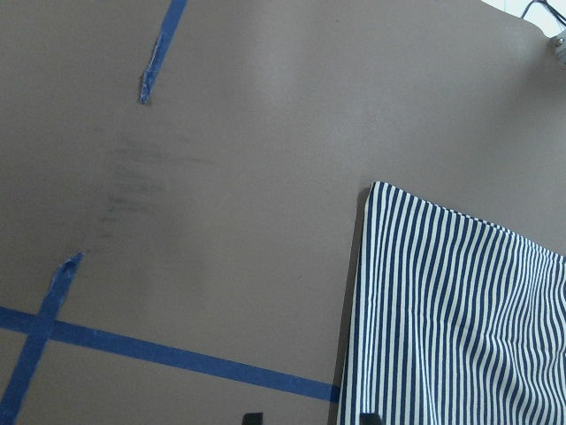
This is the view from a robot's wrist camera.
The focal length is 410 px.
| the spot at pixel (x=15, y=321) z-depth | 212 mm. |
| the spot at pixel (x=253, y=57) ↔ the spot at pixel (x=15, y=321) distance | 228 mm. |
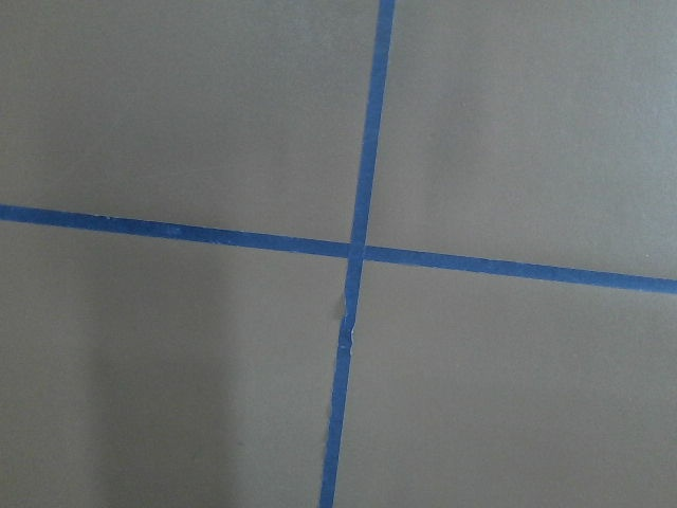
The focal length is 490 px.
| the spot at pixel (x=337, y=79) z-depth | 318 mm. |
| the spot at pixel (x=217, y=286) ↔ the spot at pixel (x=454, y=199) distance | 168 mm. |
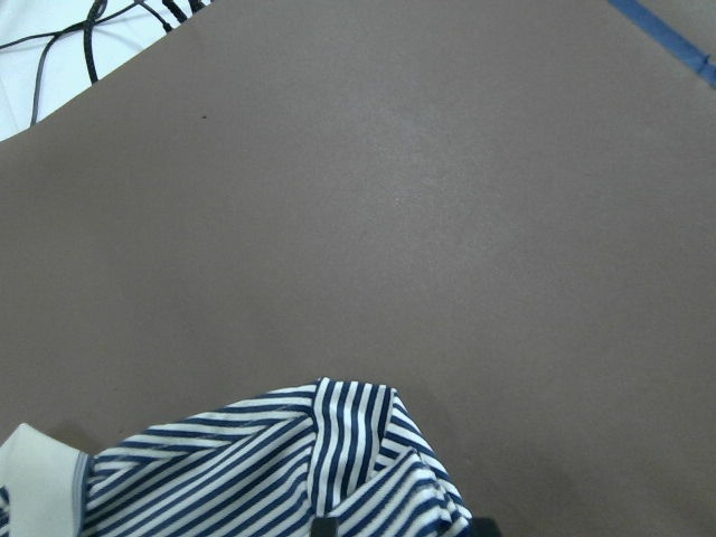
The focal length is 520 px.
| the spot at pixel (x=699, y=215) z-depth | 221 mm. |
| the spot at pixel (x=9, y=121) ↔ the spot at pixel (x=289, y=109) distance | 386 mm. |
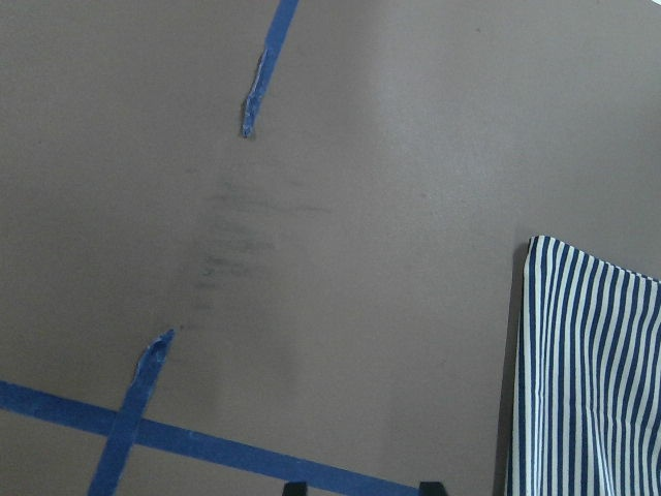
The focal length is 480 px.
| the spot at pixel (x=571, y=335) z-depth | 274 mm. |
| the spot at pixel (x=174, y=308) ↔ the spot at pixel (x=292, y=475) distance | 90 mm. |
